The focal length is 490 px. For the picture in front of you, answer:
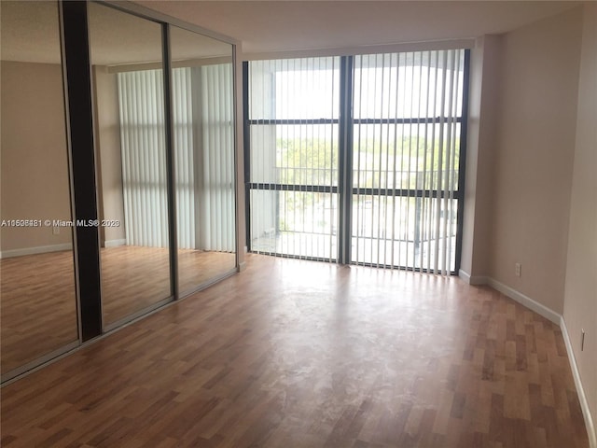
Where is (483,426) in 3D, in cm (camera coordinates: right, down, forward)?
(103, 113, 271)

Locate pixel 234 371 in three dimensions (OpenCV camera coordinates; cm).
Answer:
(-44, 102, 335)

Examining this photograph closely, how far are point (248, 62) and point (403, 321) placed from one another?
401 cm

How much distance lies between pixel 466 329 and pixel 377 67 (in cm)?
323

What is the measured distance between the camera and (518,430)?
266 centimetres

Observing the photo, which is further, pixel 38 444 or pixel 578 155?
pixel 578 155

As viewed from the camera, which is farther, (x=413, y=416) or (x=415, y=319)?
(x=415, y=319)

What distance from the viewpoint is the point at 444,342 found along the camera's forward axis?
152 inches

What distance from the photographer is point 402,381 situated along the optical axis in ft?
10.6

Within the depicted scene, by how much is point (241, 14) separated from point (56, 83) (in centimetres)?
174

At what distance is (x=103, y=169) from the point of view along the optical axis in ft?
12.7

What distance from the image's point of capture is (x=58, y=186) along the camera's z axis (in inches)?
134

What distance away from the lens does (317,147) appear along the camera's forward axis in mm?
6250

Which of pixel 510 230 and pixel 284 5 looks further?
pixel 510 230

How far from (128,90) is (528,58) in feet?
12.2

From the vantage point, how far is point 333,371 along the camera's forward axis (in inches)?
132

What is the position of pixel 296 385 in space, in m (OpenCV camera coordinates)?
(-0.02, 1.05, 3.16)

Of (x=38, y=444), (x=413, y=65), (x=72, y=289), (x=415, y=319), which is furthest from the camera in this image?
(x=413, y=65)

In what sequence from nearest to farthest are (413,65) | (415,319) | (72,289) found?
(72,289) → (415,319) → (413,65)

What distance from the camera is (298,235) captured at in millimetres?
6586

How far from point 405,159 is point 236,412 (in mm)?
3862

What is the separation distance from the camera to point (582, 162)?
3.63 meters

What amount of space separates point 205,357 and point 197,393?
542mm
